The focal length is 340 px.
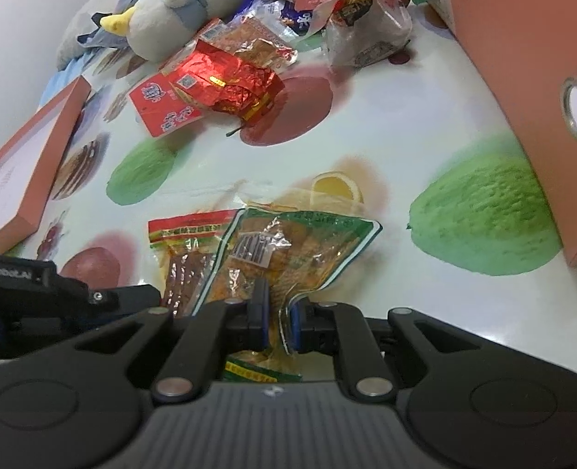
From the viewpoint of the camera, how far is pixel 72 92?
429mm

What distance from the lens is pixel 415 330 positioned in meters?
0.08

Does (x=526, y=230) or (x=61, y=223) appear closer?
(x=526, y=230)

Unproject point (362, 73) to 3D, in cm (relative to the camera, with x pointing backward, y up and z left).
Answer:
(-25.0, 12.8, -6.1)

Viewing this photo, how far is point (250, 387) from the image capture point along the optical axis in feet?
0.19

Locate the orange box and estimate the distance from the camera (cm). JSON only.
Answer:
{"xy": [546, 59], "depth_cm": 10.1}

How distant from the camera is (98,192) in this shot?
1.010 feet

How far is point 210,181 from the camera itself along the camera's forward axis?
0.25 meters

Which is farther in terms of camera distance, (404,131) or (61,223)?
(61,223)

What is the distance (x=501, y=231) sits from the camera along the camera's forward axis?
153 mm

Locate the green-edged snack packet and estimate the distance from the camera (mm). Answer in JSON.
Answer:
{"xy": [293, 244], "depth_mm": 158}

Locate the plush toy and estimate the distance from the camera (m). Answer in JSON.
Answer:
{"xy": [177, 9], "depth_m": 0.338}

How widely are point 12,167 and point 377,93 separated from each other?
0.65 metres

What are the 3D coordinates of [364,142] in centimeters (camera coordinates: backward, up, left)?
(-21.6, 6.0, -5.1)

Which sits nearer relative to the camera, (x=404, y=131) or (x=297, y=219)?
(x=297, y=219)

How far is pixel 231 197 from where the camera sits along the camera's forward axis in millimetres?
233

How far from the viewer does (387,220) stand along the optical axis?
0.601ft

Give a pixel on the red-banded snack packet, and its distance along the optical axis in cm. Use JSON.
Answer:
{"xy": [189, 260], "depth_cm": 18.2}

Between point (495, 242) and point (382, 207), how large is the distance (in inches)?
2.64

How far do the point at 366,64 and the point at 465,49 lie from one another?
85 mm

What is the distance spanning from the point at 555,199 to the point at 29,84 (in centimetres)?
152.8
